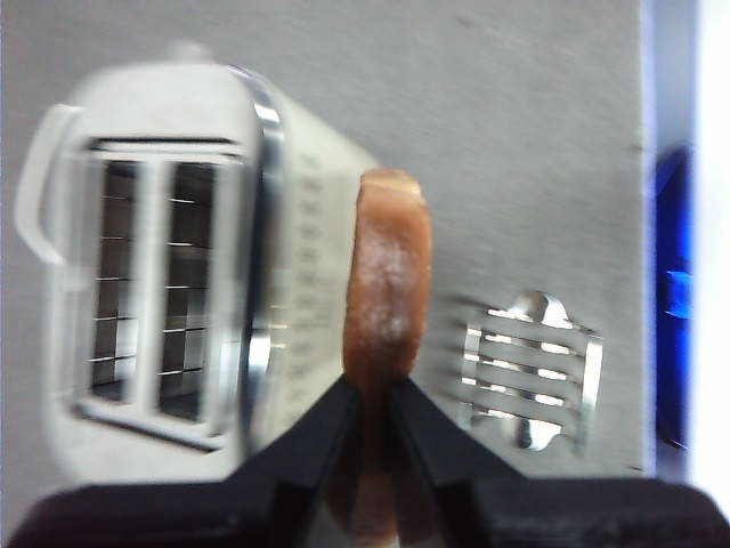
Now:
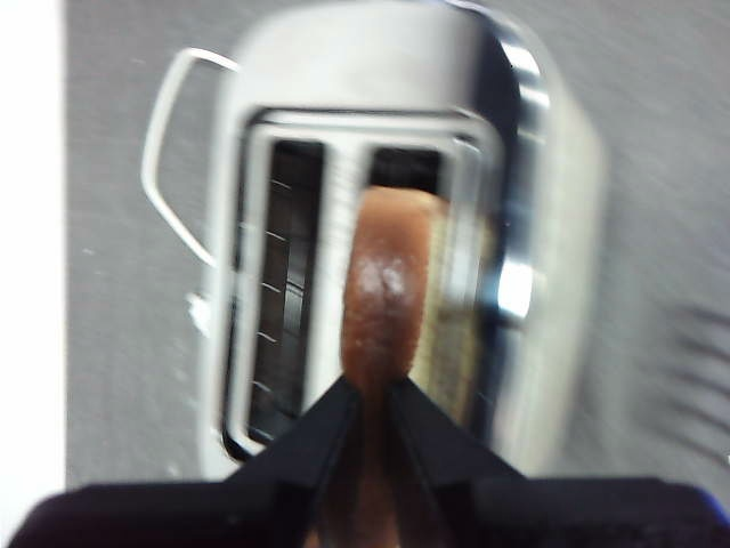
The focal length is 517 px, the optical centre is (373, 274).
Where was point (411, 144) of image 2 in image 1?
[199, 160]
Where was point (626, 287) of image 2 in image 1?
hidden
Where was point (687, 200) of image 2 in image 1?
[446, 214]
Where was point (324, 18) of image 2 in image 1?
[138, 76]
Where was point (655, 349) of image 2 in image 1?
[435, 328]
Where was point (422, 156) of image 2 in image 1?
[207, 169]
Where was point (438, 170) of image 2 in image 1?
[217, 177]
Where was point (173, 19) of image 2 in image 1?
[50, 81]
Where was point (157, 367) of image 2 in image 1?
[29, 398]
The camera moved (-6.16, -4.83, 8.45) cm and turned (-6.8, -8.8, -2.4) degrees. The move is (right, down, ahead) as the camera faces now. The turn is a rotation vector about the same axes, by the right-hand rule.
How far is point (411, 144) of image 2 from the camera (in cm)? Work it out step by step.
Same point in image 1: (199, 160)
Lens distortion: small
With the camera's turn undone = (199, 160) rotated by (6.8, 8.8, 2.4) degrees = (286, 94)
Shift in x = 286 - 411 = -125 px
Pixels from centre = 286 - 373 = -87 px
Depth = (focal length × move right - pixels from centre × move ahead) / shift = (517 × (-6.16) - (-87) × 8.45) / (-125) = (-3184.72 - (-735.15)) / (-125) = -2449.57 / (-125) = 19.6 cm
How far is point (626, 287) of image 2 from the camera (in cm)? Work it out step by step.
Same point in image 1: hidden, so can't triangulate
Depth by eye ≈ 32.7 cm
